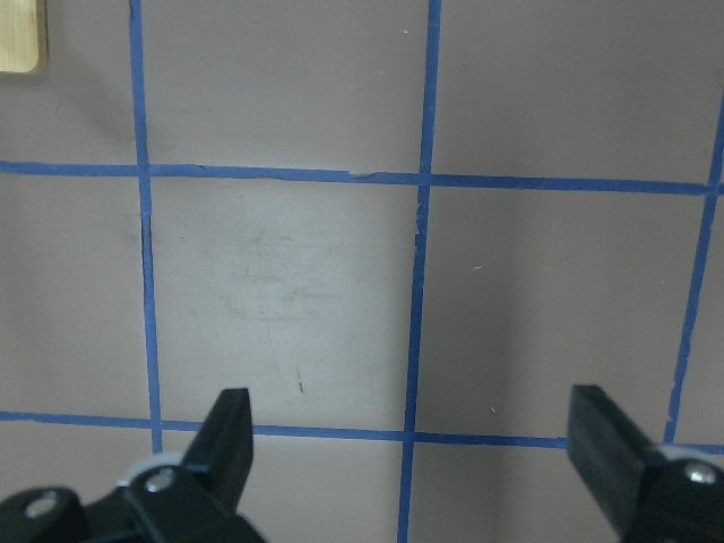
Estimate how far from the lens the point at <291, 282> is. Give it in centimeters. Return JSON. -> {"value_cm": 47}
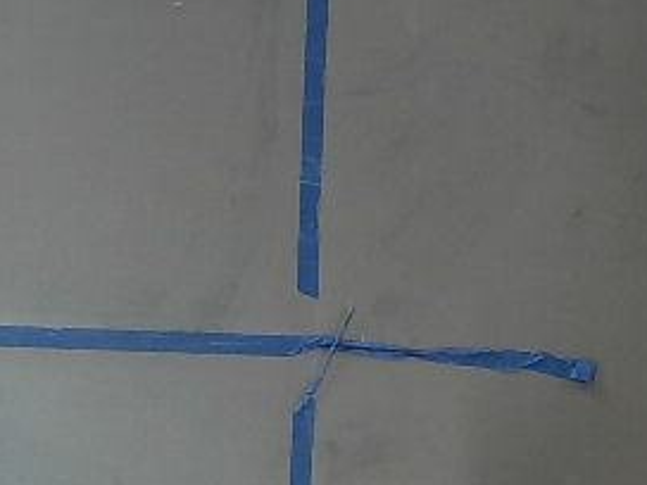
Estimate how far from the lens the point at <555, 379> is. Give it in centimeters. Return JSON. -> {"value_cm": 52}
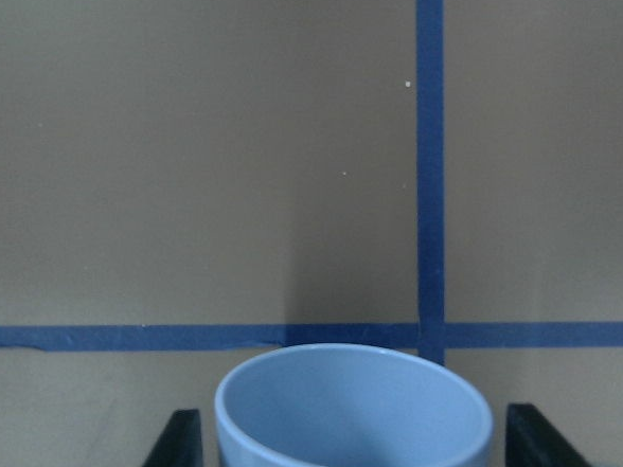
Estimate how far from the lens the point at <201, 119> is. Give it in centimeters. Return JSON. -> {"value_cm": 18}
